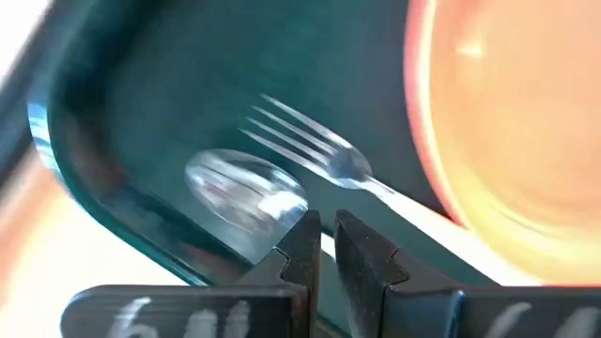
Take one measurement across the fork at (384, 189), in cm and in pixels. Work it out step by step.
Real span ~ 13.7 cm
Endpoints: (271, 122), (505, 260)
Span in the image = sqrt((505 - 271)**2 + (260 - 122)**2) = 272 px
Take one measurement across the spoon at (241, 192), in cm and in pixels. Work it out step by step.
Real span ~ 4.1 cm
Endpoints: (220, 216), (269, 162)
Span in the image = sqrt((269 - 220)**2 + (216 - 162)**2) = 73 px
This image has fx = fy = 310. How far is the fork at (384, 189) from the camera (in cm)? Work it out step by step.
Distance from the camera = focal length * real span / span in the image = 310 * 13.7 / 272 = 15.6 cm
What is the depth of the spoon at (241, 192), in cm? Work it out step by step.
Distance from the camera = focal length * real span / span in the image = 310 * 4.1 / 73 = 17.4 cm
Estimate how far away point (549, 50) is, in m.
0.154
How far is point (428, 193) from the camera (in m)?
0.179
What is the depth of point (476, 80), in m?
0.155
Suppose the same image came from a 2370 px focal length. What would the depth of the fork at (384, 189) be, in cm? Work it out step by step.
Distance from the camera = focal length * real span / span in the image = 2370 * 13.7 / 272 = 119.4 cm
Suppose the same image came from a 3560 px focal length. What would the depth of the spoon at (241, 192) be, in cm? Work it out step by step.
Distance from the camera = focal length * real span / span in the image = 3560 * 4.1 / 73 = 199.9 cm
